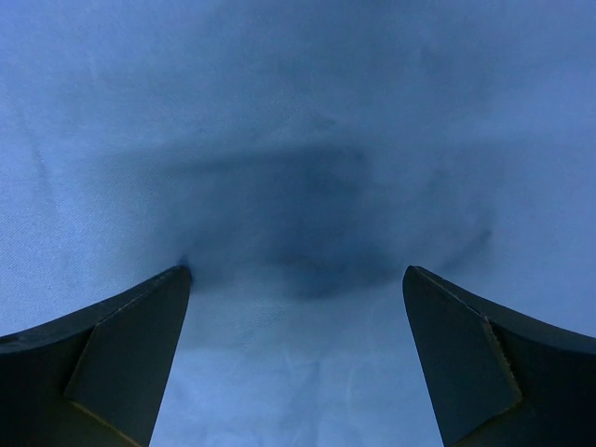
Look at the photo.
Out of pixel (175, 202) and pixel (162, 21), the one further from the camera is pixel (175, 202).
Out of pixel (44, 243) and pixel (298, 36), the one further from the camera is pixel (44, 243).
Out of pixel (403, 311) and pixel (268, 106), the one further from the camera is pixel (403, 311).
